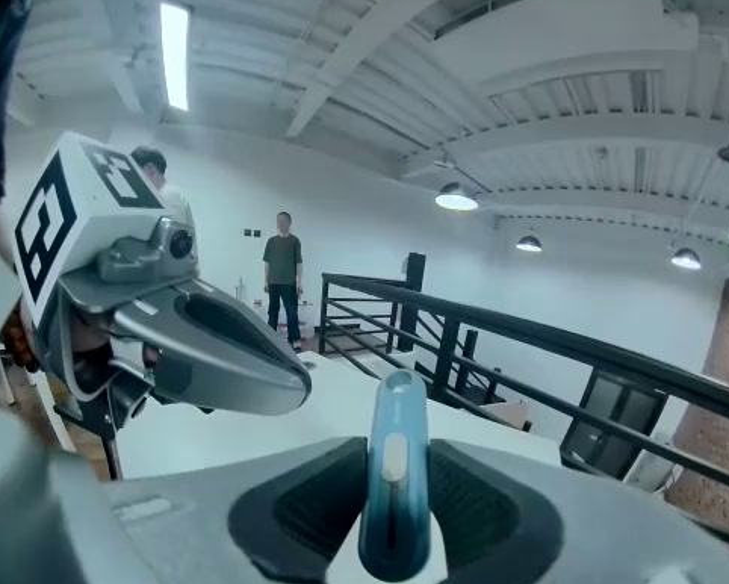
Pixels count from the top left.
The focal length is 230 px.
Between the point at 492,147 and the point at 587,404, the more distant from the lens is the point at 587,404.
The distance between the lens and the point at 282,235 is 2.63 meters.
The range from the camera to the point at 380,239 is 3.63 meters.
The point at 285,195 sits 2.82 meters from the camera.
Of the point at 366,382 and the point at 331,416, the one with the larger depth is the point at 366,382.
